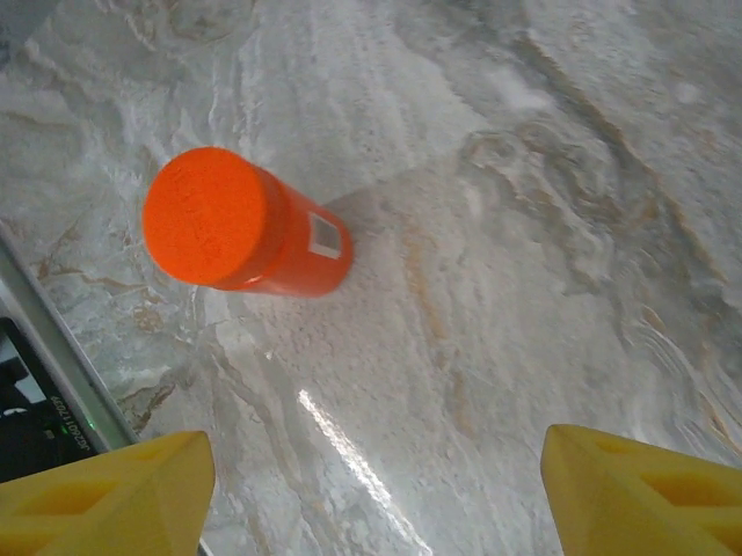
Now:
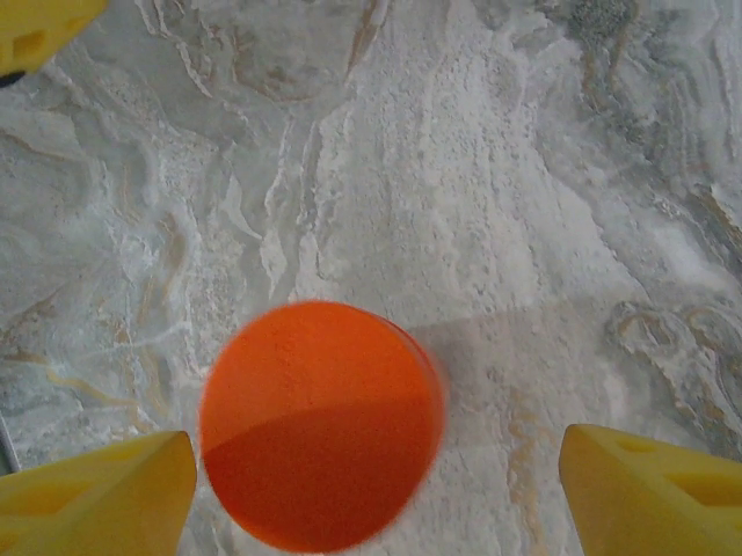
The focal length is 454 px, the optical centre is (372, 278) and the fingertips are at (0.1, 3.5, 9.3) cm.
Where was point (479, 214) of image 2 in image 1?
[361, 93]
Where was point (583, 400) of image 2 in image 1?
[451, 209]
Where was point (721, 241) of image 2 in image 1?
[539, 70]
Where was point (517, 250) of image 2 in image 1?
[392, 113]
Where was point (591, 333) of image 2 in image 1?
[451, 160]
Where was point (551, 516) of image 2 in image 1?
[438, 294]
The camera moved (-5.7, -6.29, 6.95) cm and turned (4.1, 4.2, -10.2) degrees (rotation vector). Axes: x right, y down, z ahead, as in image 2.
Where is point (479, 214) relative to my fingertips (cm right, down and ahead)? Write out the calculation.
In image 1: (361, 93)
Lens distortion: small
Corrected for the turn = (361, 93) rotated by (-4.1, -4.2, 10.2) degrees = (358, 127)
Shift in x = 358 - 479 = -121 px
Pixels from centre = 358 - 372 = -14 px
Depth = (focal length · move right - pixels from centre · move ahead) / shift = (454 · (-5.7) - (-14) · 6.95) / (-121) = (-2587.8 - (-97.3)) / (-121) = -2490.5 / (-121) = 20.6 cm
Right of the camera = (x - centre x) · depth / focal length = (479 - 372) · 20.6 / 454 = 4.9 cm
Down from the camera = (y - centre y) · depth / focal length = (214 - 278) · 20.6 / 454 = -2.9 cm
From the fingertips = (right, down, depth) - fingertips = (4.9, -2.9, 20.6) - (0.1, 3.5, 9.3) = (4.8, -6.4, 11.3) cm
Between the fingers? no
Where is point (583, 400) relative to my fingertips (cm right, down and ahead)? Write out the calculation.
In image 1: (451, 209)
Lens distortion: small
Corrected for the turn = (451, 209) rotated by (-4.1, -4.2, 10.2) degrees = (425, 254)
Shift in x = 425 - 583 = -158 px
Pixels from centre = 425 - 372 = 53 px
Depth = (focal length · move right - pixels from centre · move ahead) / shift = (454 · (-5.7) - 53 · 6.95) / (-158) = (-2587.8 - 368.35) / (-158) = -2956.15 / (-158) = 18.7 cm
Right of the camera = (x - centre x) · depth / focal length = (583 - 372) · 18.7 / 454 = 8.7 cm
Down from the camera = (y - centre y) · depth / focal length = (400 - 278) · 18.7 / 454 = 5.0 cm
From the fingertips = (right, down, depth) - fingertips = (8.7, 5.0, 18.7) - (0.1, 3.5, 9.3) = (8.6, 1.5, 9.4) cm
Between the fingers? no
